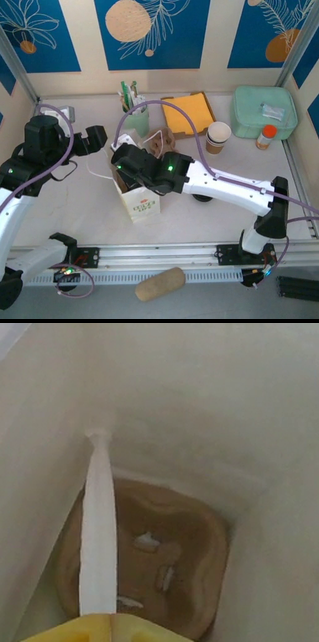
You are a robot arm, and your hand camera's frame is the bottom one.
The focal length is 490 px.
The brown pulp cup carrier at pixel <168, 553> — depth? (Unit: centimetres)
I'd say 36.4 cm.
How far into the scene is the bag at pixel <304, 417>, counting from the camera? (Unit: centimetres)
Estimated at 20.3 cm.
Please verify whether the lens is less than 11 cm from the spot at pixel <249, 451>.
no
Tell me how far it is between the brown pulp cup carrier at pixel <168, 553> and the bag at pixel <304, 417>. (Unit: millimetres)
187 mm or so.
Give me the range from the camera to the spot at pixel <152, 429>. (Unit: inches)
10.1 in.
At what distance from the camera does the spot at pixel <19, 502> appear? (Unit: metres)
Roughly 0.198 m.
